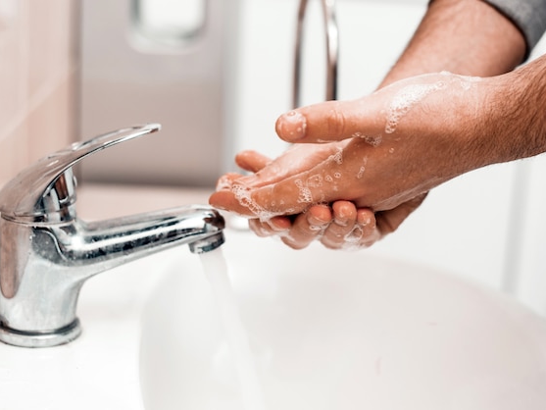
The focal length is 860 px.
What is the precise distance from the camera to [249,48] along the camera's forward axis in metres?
1.18

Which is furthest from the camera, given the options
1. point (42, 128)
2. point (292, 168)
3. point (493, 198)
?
point (493, 198)

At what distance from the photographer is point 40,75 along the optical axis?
3.19ft

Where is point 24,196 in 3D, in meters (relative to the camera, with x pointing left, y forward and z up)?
(0.17, 0.57, 0.01)

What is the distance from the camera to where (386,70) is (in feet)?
3.88

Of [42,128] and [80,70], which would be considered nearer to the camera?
[42,128]

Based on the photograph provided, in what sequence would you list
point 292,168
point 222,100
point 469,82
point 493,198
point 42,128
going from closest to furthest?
point 469,82 → point 292,168 → point 42,128 → point 493,198 → point 222,100

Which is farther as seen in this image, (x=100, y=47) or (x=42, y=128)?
(x=100, y=47)

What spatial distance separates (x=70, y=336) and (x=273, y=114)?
0.64 metres

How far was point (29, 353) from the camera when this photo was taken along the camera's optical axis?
23.3 inches

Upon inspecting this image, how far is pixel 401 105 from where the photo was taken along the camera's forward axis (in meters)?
0.57

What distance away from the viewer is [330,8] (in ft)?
2.92

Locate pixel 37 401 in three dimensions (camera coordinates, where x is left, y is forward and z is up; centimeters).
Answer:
(14, 51, -12)

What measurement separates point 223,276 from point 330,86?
33 cm

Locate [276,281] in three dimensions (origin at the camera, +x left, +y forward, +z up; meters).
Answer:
(0.00, 0.83, -0.07)

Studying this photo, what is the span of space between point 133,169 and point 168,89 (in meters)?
0.15

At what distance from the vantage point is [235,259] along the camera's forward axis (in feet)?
2.77

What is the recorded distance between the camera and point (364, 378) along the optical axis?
750 millimetres

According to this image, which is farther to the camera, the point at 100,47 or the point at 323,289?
the point at 100,47

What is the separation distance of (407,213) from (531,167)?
51 cm

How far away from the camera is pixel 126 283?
29.3 inches

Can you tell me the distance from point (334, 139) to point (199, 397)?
0.89 ft

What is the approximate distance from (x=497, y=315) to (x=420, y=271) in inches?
4.1
